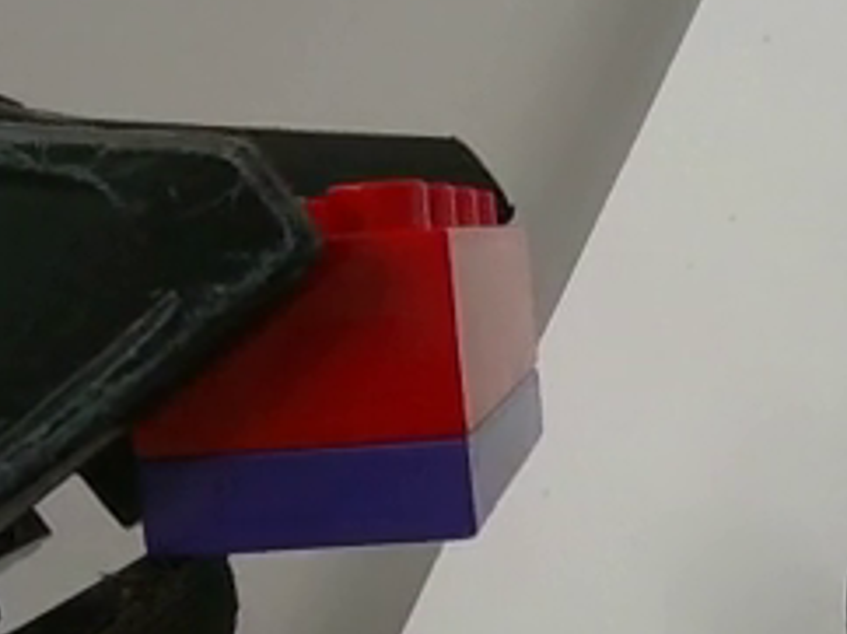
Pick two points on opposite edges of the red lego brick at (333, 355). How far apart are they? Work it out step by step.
Real size ≈ 2.3 cm
Edges: (324, 196), (339, 445)
Size in pixels = √((339 - 324)² + (445 - 196)²) = 249 px
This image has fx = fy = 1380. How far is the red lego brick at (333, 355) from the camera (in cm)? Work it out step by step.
Depth = focal length · real size / size in pixels = 1380 · 2.3 / 249 = 12.7 cm
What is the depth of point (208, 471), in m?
0.127
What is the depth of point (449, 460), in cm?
12.6
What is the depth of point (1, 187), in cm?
11.9
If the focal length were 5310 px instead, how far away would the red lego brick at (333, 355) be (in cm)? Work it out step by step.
Depth = focal length · real size / size in pixels = 5310 · 2.3 / 249 = 49.0 cm
